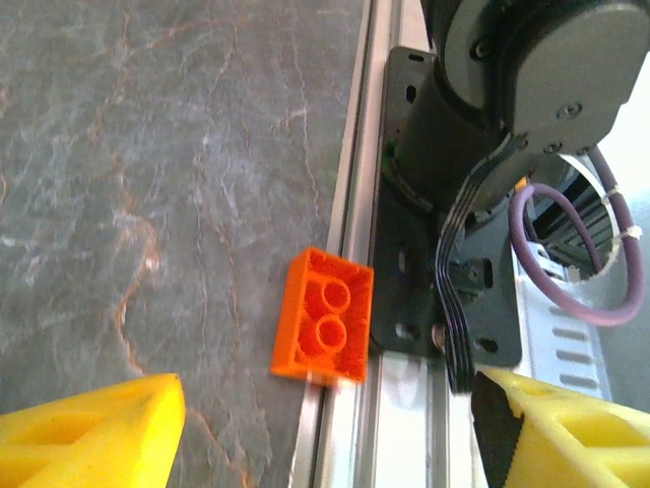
| closer one (the surface at (x=145, y=129), the surface at (x=389, y=399)) | The surface at (x=389, y=399) |
| Euclidean the surface at (x=145, y=129)–the surface at (x=335, y=352) | 6 inches |
| estimated depth of the surface at (x=600, y=259) | 8 inches |
| proximity winner the surface at (x=535, y=29) vs the surface at (x=335, y=352) | The surface at (x=535, y=29) |
| Euclidean the surface at (x=535, y=29)–the surface at (x=600, y=259) | 7 inches |
| the surface at (x=389, y=399) ↔ the surface at (x=306, y=108) distance | 6 inches |
| camera-nearest of the surface at (x=306, y=108) and the surface at (x=492, y=186) | The surface at (x=492, y=186) |
